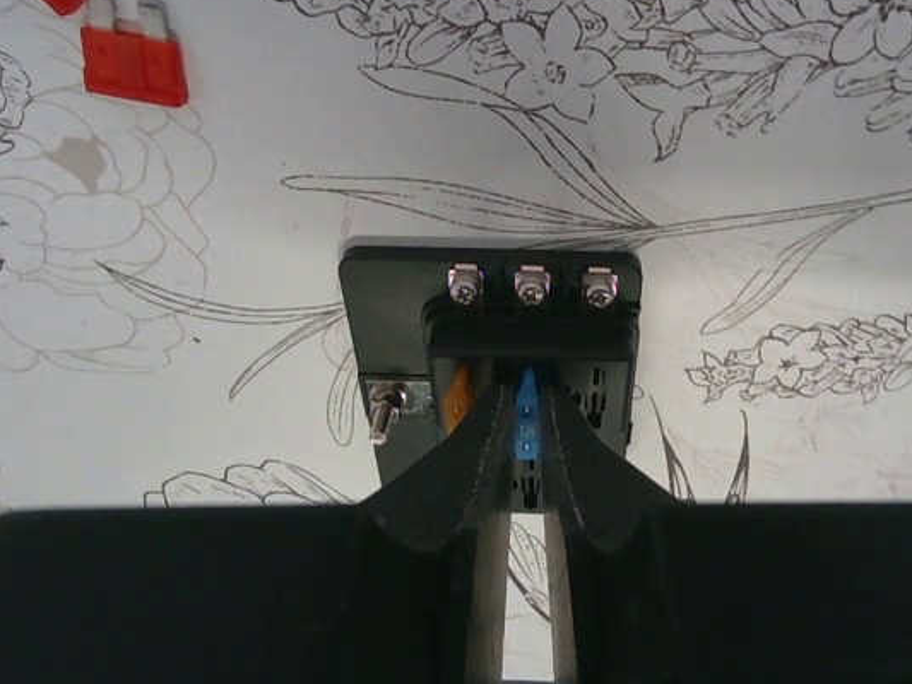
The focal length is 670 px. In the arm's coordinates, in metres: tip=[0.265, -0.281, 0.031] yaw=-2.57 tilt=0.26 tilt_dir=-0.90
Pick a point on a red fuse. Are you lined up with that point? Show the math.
Red fuse: pixel (130, 60)
Where the gripper would land: (505, 395)
Error right in the picture: about -0.073 m
Error up in the picture: about 0.067 m
Picture right, in the arm's axes = (cos(yaw), sin(yaw)) = (cos(-2.57), sin(-2.57)) = (-0.841, -0.541)
Picture up, in the arm's axes = (-sin(yaw), cos(yaw)) = (0.541, -0.841)
Move = error right * picture right + error up * picture up = -0.073 * (-0.841, -0.541) + 0.067 * (0.541, -0.841) = (0.098, -0.017) m
Goal = tip + move = (0.265, -0.281) + (0.098, -0.017) = (0.363, -0.298) m
Length of the move = sqrt(0.098^2 + (-0.017)^2) = 0.099 m
Lined up (within 0.02 m)? 0.099 >= 0.02, so no
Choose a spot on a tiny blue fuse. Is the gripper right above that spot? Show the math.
Tiny blue fuse: pixel (526, 440)
Where the gripper would land: (505, 395)
Error right in the picture: about 0.005 m
Error up in the picture: about -0.010 m
Picture right, in the arm's axes = (cos(yaw), sin(yaw)) = (cos(-2.57), sin(-2.57)) = (-0.841, -0.541)
Picture up, in the arm's axes = (-sin(yaw), cos(yaw)) = (0.541, -0.841)
Move = error right * picture right + error up * picture up = 0.005 * (-0.841, -0.541) + (-0.010) * (0.541, -0.841) = (-0.010, 0.006) m
Goal = tip + move = (0.265, -0.281) + (-0.010, 0.006) = (0.255, -0.275) m
Length of the move = sqrt((-0.010)^2 + 0.006^2) = 0.012 m
Lined up (within 0.02 m)? 0.012 < 0.02, so yes
